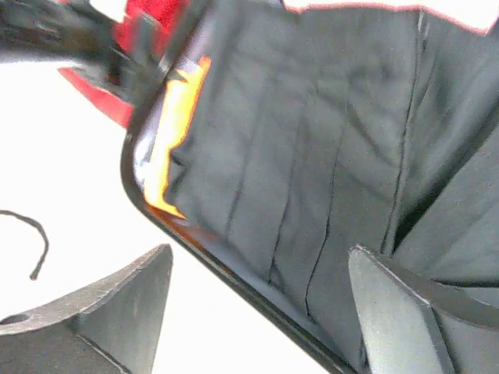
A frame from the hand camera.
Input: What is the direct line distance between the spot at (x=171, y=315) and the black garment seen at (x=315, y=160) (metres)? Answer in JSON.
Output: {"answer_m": 0.30}
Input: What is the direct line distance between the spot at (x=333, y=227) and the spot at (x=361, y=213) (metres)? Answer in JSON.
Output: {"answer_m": 0.02}
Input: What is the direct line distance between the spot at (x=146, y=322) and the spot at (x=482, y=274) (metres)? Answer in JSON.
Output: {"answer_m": 0.23}
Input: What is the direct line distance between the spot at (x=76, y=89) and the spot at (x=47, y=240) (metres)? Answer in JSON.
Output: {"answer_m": 0.24}
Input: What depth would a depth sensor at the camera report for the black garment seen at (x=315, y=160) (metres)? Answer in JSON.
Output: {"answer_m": 0.26}
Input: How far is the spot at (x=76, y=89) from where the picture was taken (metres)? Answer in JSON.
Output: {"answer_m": 0.56}
